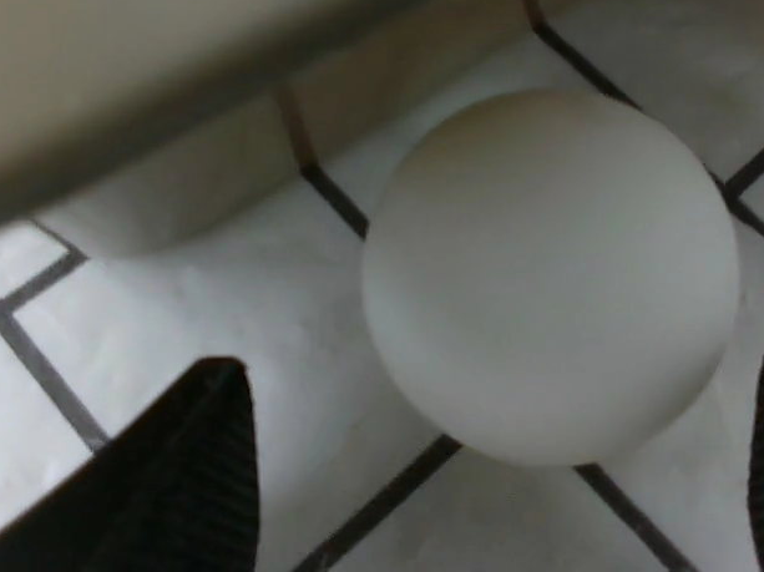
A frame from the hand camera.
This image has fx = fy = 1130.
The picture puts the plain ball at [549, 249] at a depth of 11 centimeters.
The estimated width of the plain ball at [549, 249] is 4 centimeters.
